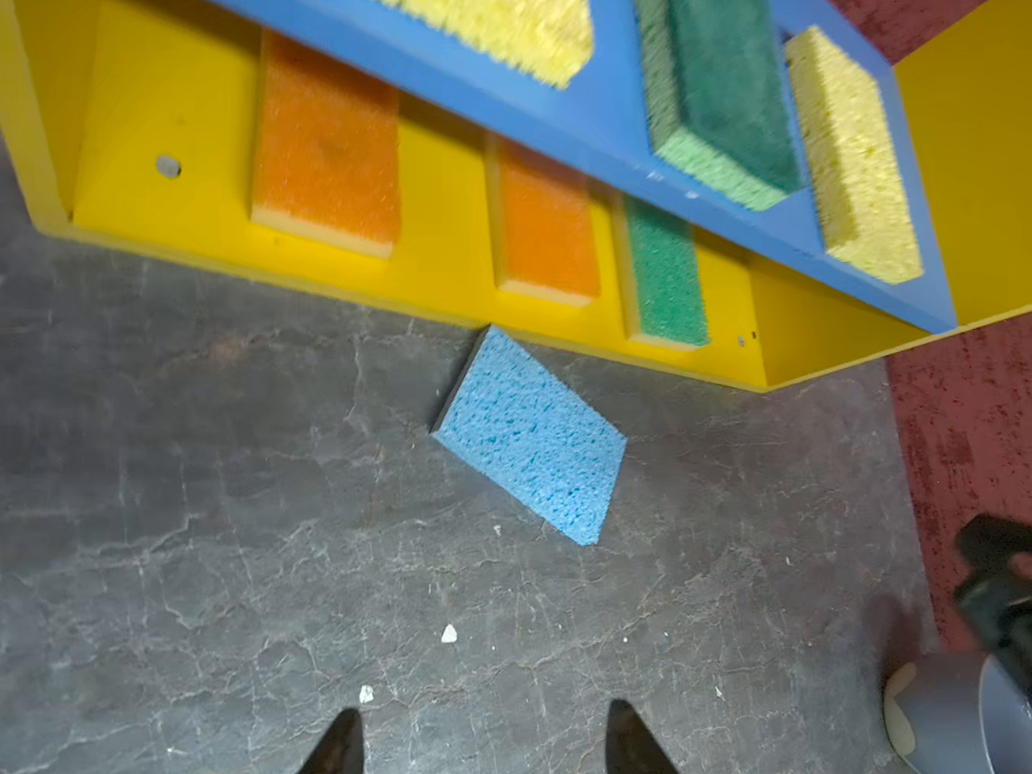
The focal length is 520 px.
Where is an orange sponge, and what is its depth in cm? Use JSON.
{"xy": [329, 112], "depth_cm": 25.4}
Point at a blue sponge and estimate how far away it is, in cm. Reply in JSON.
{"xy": [514, 424], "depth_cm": 30.2}
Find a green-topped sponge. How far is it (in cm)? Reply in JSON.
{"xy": [663, 305], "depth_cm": 36.8}
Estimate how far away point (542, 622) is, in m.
0.30
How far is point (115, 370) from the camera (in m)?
0.21
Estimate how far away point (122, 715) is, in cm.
19.4
